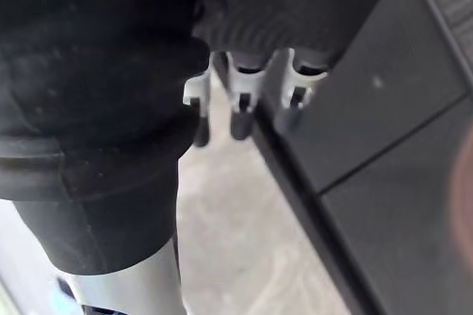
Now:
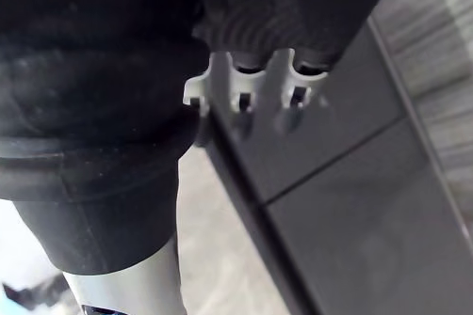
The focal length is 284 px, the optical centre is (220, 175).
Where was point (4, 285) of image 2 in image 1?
[58, 278]
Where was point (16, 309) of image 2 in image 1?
[70, 302]
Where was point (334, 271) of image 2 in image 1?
[397, 266]
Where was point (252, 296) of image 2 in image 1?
[307, 292]
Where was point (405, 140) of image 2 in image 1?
[472, 121]
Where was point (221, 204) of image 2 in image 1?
[272, 195]
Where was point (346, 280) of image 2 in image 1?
[410, 276]
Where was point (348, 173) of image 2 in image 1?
[408, 159]
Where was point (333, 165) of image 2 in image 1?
[390, 151]
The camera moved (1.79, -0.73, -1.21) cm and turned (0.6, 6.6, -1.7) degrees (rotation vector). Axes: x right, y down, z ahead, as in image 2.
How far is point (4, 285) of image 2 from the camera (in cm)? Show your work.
Match in image 1: (58, 278)
Lens distortion: small
With the camera's turn undone = (58, 278) rotated by (-0.6, -6.6, 1.7) degrees = (7, 284)
Shift in x = 7 − 4 = 3 px, too small to triangulate
Depth by eye ≈ 61.9 cm
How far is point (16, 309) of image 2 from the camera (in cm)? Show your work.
Match in image 1: (70, 302)
Lens distortion: small
With the camera's turn undone = (70, 302) rotated by (-0.6, -6.6, 1.7) degrees = (20, 310)
Shift in x = 20 − 16 = 4 px, too small to triangulate
Depth by eye ≈ 62.1 cm
